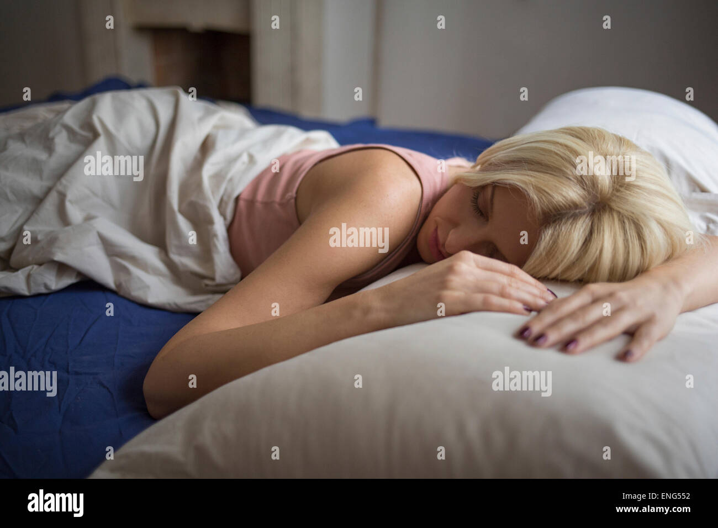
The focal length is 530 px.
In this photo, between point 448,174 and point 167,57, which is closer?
point 448,174

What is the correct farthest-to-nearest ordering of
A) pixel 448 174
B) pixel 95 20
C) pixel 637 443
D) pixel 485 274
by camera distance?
1. pixel 95 20
2. pixel 448 174
3. pixel 485 274
4. pixel 637 443

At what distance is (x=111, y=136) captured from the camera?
42.9 inches

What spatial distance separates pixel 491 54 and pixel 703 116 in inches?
71.1

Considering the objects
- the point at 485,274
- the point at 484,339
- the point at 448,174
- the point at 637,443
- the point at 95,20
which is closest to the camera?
the point at 637,443

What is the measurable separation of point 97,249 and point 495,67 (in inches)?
102

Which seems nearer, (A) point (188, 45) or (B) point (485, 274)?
(B) point (485, 274)

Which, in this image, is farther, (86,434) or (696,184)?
(696,184)

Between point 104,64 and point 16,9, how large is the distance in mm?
733

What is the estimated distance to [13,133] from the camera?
3.72 feet

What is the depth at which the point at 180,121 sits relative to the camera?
113 centimetres

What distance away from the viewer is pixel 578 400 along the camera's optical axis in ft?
1.42

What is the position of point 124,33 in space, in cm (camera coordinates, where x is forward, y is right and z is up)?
(338, -150, 147)

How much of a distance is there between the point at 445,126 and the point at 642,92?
1950 millimetres

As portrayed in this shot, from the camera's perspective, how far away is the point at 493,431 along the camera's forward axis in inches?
17.4

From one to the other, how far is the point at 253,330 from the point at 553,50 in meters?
2.64

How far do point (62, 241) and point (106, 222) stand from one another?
9 centimetres

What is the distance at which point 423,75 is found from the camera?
130 inches

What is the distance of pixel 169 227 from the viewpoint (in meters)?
1.02

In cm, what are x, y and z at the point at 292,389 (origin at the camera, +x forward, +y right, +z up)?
(50, -6, -12)

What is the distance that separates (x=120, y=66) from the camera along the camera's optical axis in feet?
11.2

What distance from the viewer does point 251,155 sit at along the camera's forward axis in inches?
43.9
